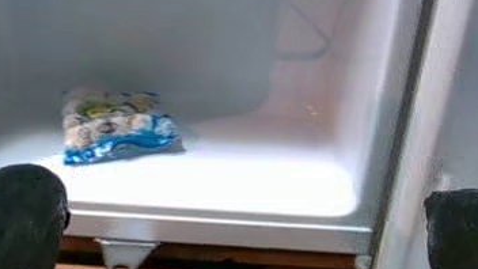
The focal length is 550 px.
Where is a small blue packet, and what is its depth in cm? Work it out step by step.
Location: (118, 124)
Edge pixels: (63, 130), (169, 115)
Span in pixels = sqrt((169 - 63)^2 + (130 - 115)^2) = 107 px
Real span: about 10.0 cm
Distance = focal length * real span / span in pixels = 550 * 10.0 / 107 = 51.4 cm
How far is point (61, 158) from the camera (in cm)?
48.2
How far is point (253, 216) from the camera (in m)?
0.431
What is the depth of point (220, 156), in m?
0.495
